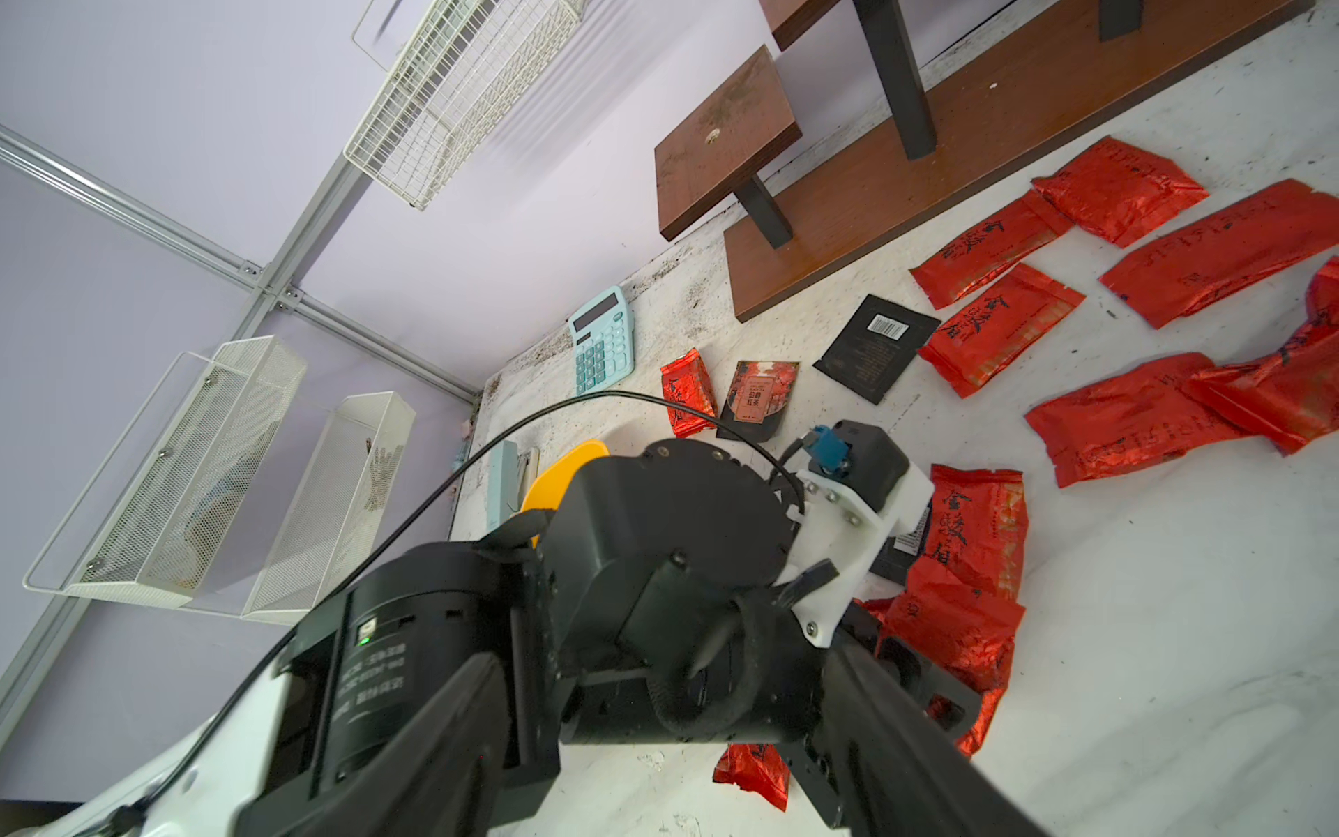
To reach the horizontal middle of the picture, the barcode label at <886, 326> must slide left.
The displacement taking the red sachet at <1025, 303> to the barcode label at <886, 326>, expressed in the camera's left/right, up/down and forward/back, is 71 mm to the left, 4 mm down and 78 mm forward.
